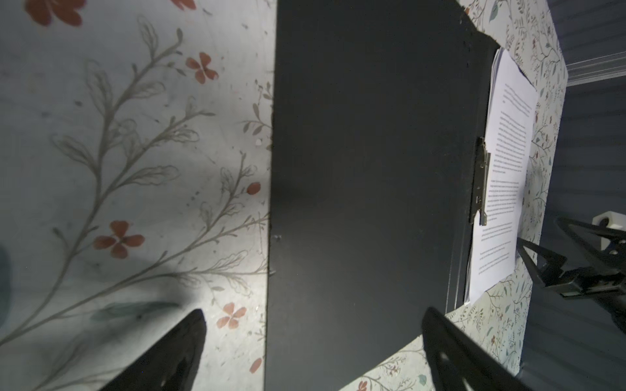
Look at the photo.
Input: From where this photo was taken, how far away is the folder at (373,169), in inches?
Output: 6.4
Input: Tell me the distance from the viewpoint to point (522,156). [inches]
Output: 15.3
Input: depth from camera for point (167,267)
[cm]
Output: 9.7
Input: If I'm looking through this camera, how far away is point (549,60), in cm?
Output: 42.6
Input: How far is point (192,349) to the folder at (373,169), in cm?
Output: 14.1
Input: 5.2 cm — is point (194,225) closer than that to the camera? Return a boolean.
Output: False
